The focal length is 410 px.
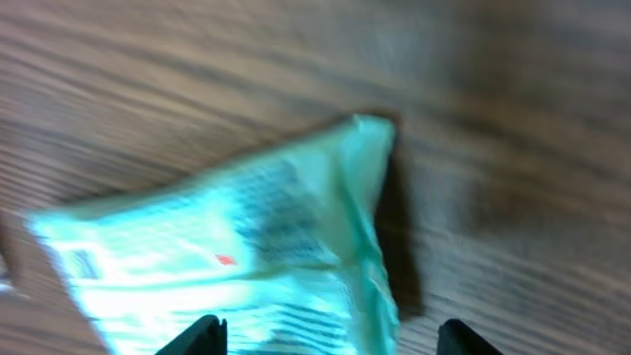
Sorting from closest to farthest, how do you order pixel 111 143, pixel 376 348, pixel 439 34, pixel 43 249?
pixel 439 34, pixel 376 348, pixel 111 143, pixel 43 249

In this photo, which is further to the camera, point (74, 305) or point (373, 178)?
point (74, 305)

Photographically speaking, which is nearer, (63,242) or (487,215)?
(487,215)

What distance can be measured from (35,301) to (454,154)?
19.4 cm

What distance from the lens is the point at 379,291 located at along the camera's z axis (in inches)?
4.41

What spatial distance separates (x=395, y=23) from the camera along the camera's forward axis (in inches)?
3.77

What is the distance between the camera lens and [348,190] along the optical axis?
0.346ft

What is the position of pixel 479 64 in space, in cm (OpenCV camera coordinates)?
(3.8, -2.6, 9.3)

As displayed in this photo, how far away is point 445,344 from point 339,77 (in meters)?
0.07

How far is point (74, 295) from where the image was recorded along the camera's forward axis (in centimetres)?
17.7

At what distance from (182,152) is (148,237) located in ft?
0.10

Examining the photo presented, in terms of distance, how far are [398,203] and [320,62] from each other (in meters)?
0.04

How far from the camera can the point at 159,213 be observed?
0.423ft

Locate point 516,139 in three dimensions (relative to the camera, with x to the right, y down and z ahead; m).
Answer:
(0.049, -0.009, 0.097)

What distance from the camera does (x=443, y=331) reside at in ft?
0.29

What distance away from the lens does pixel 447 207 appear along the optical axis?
109mm

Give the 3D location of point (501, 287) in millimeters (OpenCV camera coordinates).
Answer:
(54, 32, 113)

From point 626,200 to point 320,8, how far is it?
88mm

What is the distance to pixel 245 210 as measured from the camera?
0.12m

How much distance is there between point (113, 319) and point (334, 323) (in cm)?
9.0

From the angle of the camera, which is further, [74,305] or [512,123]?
[74,305]

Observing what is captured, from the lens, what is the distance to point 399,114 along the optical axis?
0.340ft

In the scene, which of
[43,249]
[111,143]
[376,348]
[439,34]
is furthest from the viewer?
[43,249]
